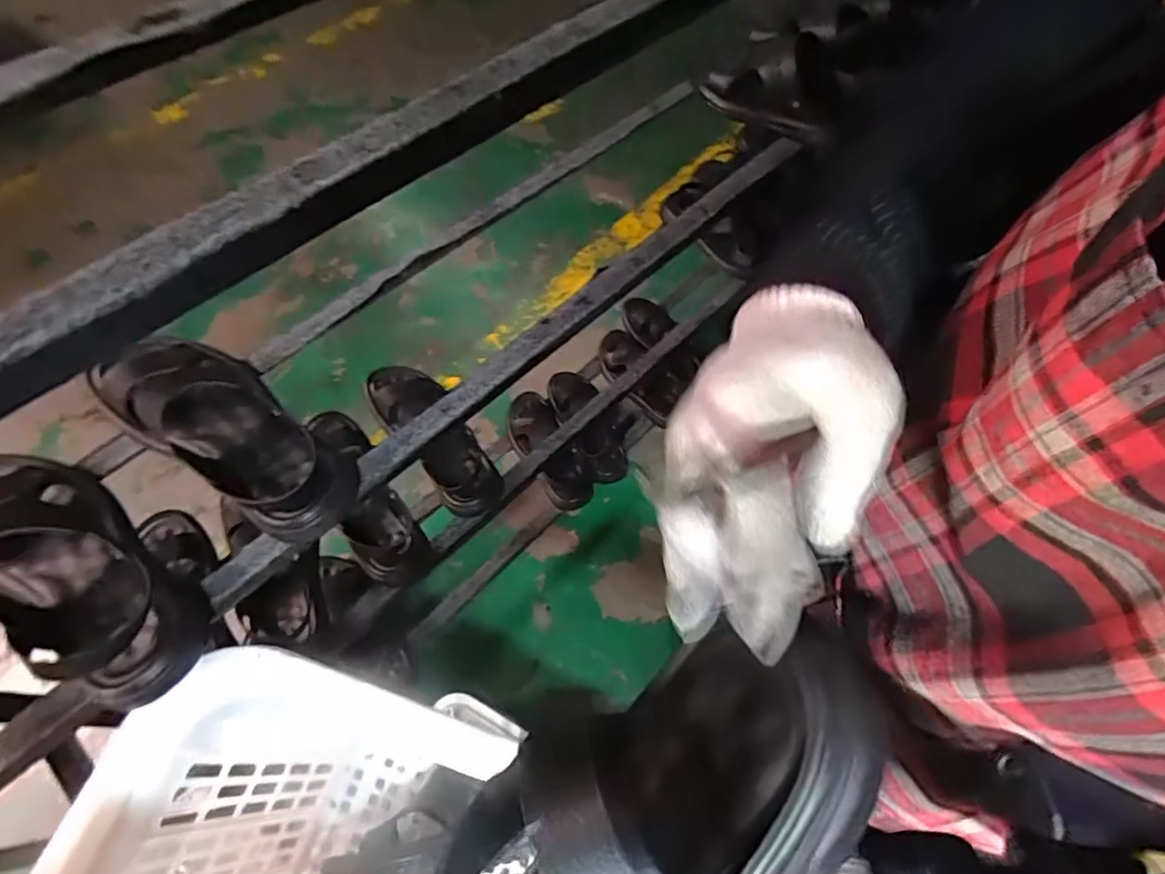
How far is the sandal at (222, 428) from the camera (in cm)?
54.7
